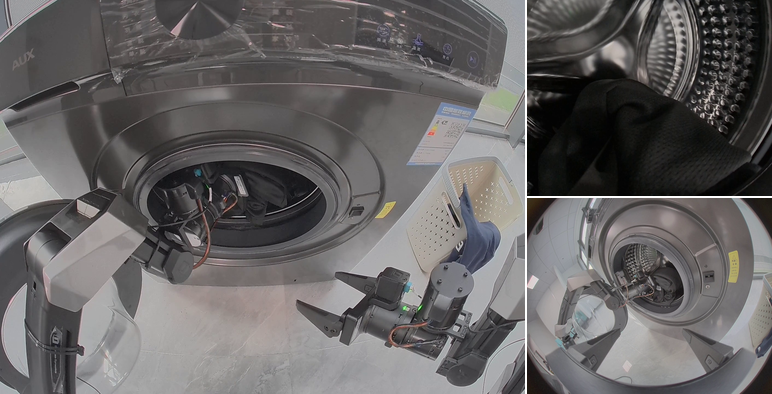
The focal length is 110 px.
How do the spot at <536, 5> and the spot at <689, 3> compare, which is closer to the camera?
the spot at <536, 5>
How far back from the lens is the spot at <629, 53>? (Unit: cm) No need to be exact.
17 cm
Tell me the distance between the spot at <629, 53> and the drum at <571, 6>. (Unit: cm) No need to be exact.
13 cm
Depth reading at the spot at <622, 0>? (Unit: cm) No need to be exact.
13 cm
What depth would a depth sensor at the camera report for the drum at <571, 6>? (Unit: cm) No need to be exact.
10 cm
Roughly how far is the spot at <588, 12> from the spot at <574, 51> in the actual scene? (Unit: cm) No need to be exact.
7 cm
